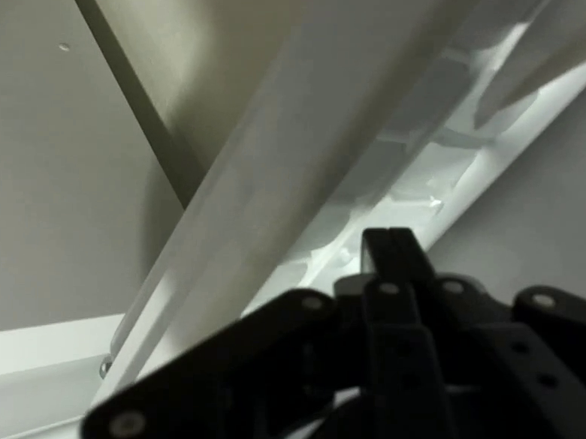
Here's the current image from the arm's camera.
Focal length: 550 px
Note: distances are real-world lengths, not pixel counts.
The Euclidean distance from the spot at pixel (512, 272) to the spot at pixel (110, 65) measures 639 millimeters.
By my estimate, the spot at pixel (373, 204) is 212 millimeters from the camera.
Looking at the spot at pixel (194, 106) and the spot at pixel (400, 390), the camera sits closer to the spot at pixel (400, 390).
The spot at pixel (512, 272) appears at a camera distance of 252 millimeters.
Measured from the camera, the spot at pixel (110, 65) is 737 millimeters away.
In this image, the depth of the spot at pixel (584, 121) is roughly 227 millimeters.
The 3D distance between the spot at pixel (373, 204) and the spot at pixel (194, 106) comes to 501 millimeters.
